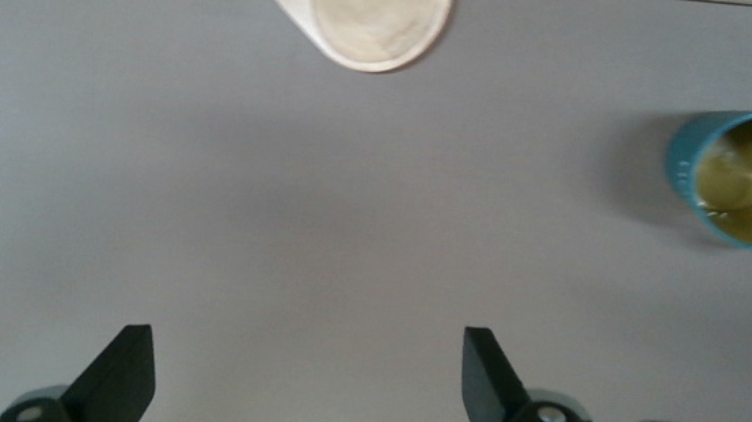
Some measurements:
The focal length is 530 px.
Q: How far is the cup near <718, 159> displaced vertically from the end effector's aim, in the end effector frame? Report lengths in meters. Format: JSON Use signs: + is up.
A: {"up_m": 0.041}
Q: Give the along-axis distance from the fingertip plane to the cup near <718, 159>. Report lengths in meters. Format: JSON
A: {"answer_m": 0.226}
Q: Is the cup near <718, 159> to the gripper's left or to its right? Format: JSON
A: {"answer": "right"}
